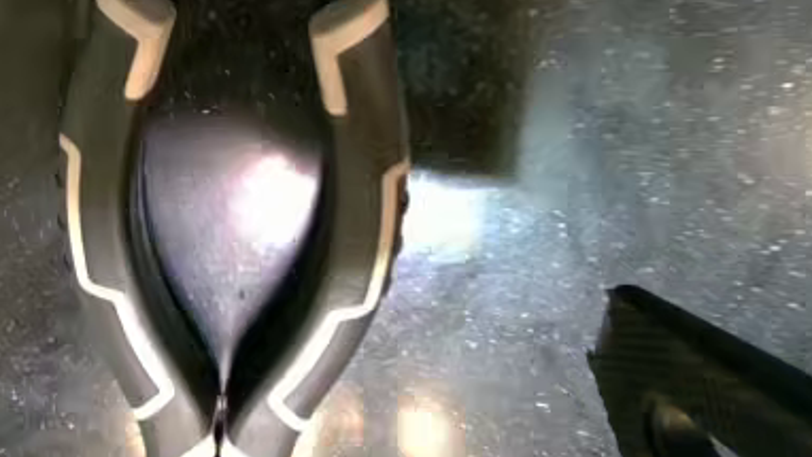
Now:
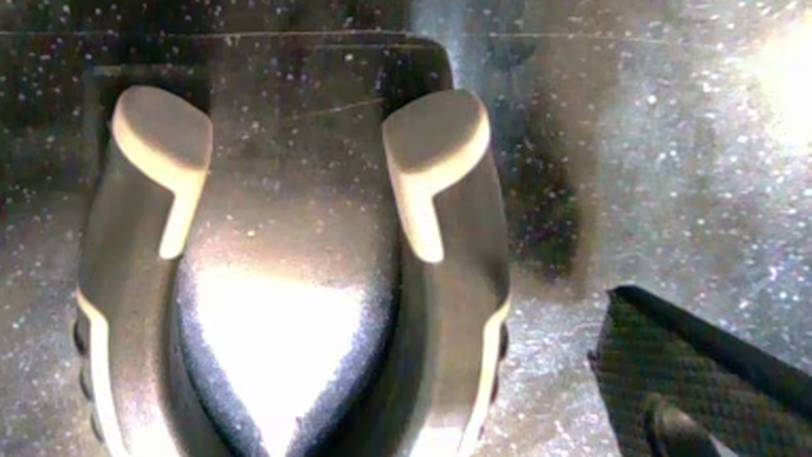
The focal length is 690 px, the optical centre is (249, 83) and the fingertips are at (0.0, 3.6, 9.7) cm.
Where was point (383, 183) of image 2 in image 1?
[310, 68]
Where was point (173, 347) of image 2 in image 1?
[136, 198]
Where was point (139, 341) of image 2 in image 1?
[104, 174]
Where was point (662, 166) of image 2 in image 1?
[543, 72]
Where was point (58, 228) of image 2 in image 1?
[52, 98]
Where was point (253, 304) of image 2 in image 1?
[207, 175]
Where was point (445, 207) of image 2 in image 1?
[347, 66]
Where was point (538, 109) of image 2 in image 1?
[440, 15]
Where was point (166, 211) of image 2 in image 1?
[131, 56]
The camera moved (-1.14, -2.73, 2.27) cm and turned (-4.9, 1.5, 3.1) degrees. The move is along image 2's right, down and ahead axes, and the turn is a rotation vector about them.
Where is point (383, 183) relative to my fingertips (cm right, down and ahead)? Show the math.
Same point in image 1: (310, 68)
Lens distortion: small
Without the rotation = (310, 68) rotated by (4.9, -1.5, -3.1) degrees = (290, 6)
Shift in y = 6 − 183 = -177 px
Pixels from centre = 6 − 83 = -77 px
Depth = (focal length × move down − pixels from centre × move ahead) / shift = (690 × (-2.73) − (-77) × 2.27) / (-177) = (-1883.7 − (-174.79)) / (-177) = -1708.91 / (-177) = 9.7 cm
Right of the camera = (x − centre x) × depth / focal length = (383 − 249) × 9.7 / 690 = 1.9 cm
Down from the camera = (y − centre y) × depth / focal length = (183 − 83) × 9.7 / 690 = 1.4 cm
From the fingertips = (right, down, depth) − fingertips = (1.9, 1.4, 9.7) − (0.0, 3.6, 9.7) = (1.9, -2.2, 0.0) cm
Between the fingers? no
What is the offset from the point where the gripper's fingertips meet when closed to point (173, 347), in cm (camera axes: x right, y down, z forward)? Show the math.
Same point in image 1: (136, 198)
Lens distortion: small
Without the rotation = (136, 198) rotated by (4.9, -1.5, -3.1) degrees = (123, 145)
Shift in y = 145 − 347 = -202 px
Pixels from centre = 145 − 83 = 62 px
Depth = (focal length × move down − pixels from centre × move ahead) / shift = (690 × (-2.73) − 62 × 2.27) / (-202) = (-1883.7 − 140.74) / (-202) = -2024.44 / (-202) = 10.0 cm
Right of the camera = (x − centre x) × depth / focal length = (173 − 249) × 10.0 / 690 = -1.1 cm
Down from the camera = (y − centre y) × depth / focal length = (347 − 83) × 10.0 / 690 = 3.8 cm
From the fingertips = (right, down, depth) − fingertips = (-1.1, 3.8, 10.0) − (0.0, 3.6, 9.7) = (-1.1, 0.2, 0.3) cm
Between the fingers? yes
